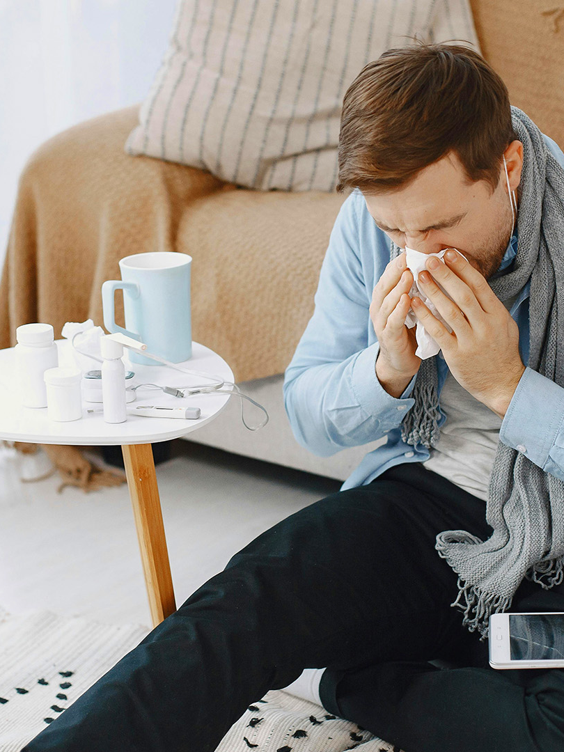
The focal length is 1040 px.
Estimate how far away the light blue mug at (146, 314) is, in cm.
127.1
